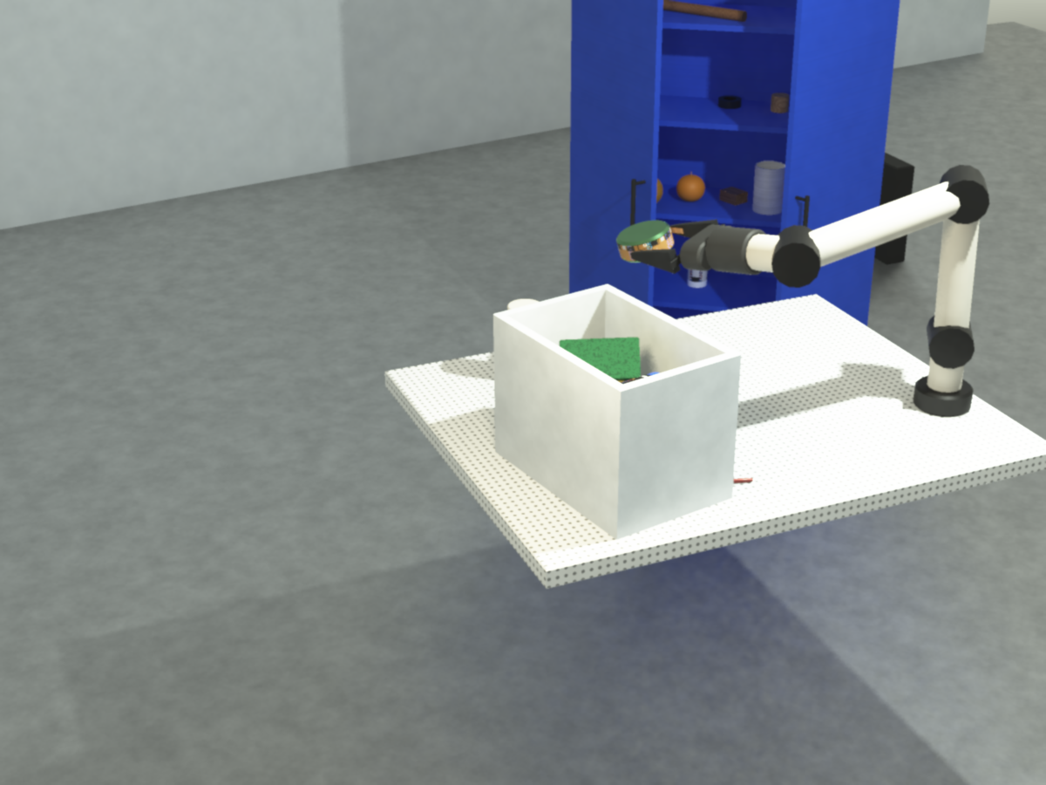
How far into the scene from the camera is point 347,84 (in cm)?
561.6

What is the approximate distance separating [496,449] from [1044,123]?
4622mm

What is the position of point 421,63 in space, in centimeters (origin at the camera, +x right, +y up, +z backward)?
(-37.6, 122.0, -574.2)

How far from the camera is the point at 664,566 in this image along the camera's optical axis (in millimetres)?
3262

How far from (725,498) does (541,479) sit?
0.258m

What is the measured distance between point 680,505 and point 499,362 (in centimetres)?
33.3

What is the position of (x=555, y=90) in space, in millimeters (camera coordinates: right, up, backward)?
(129, 1189, -6098)

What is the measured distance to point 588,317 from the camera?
89.33 inches

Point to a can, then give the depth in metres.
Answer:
[644,238], 2.354 metres

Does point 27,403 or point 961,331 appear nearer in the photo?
point 961,331

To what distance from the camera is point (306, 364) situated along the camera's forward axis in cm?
418.2

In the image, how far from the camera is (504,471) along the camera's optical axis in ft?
7.310

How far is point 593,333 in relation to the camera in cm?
228.6

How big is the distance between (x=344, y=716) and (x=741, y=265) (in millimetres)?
1162

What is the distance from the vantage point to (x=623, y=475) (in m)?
2.019

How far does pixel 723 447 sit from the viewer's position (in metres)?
2.106

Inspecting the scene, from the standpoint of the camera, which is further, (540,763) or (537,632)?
(537,632)

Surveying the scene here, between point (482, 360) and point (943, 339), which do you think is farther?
point (482, 360)
